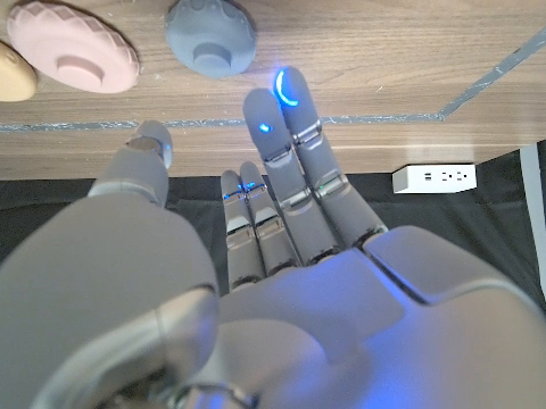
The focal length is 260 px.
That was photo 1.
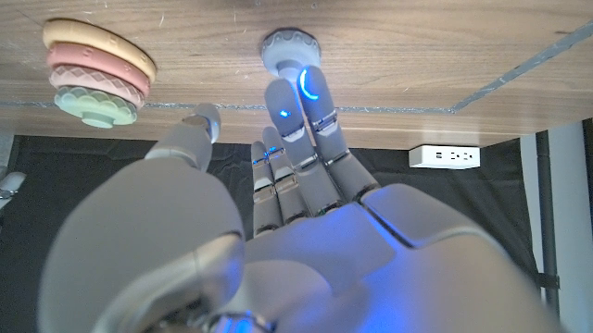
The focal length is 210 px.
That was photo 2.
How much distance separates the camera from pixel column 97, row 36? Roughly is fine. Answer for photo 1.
~7 in.
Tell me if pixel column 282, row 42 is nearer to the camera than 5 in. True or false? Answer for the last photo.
False.
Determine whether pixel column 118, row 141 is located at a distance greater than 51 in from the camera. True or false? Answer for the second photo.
False.
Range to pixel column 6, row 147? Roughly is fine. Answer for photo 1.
~16 in.
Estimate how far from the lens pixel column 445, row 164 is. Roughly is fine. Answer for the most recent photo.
~20 in.
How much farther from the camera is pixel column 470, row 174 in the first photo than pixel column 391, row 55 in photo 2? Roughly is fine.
11 in.
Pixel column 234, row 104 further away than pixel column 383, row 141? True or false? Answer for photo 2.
False.
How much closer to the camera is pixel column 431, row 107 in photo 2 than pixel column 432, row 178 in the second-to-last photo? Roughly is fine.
7 in.
